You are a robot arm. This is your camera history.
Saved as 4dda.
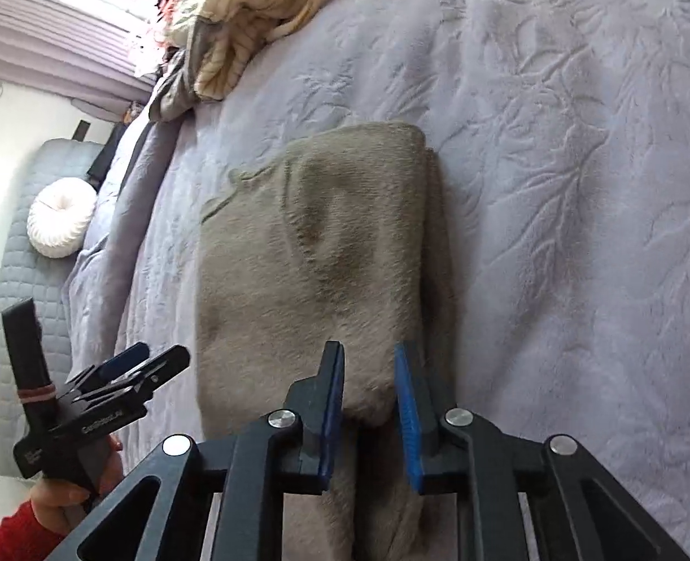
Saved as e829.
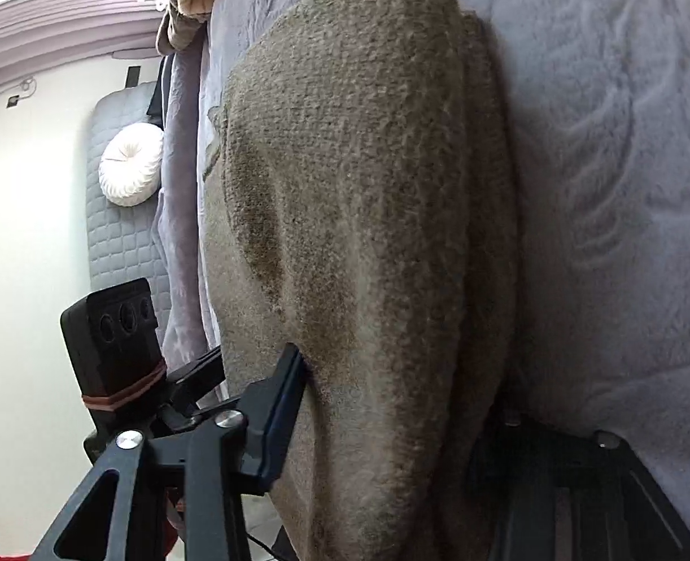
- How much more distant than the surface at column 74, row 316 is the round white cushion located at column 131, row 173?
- The round white cushion located at column 131, row 173 is farther by 101.6 centimetres.
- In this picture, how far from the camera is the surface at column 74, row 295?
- That's 133.5 centimetres.
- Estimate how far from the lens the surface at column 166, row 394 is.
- I'd estimate 22.5 centimetres.
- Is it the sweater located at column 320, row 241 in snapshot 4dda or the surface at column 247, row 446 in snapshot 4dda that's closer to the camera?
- The surface at column 247, row 446 in snapshot 4dda is nearer the lens.
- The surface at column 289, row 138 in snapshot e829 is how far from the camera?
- That's 7.3 centimetres.
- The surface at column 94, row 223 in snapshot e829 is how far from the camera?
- Roughly 125.2 centimetres from the viewpoint.
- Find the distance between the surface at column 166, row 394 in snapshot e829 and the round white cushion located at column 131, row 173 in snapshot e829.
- Around 132.3 centimetres, point to point.
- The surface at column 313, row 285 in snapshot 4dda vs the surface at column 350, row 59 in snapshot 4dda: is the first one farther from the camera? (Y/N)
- N
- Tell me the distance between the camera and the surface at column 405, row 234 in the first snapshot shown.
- The camera is 16.6 centimetres from the surface at column 405, row 234 in the first snapshot shown.
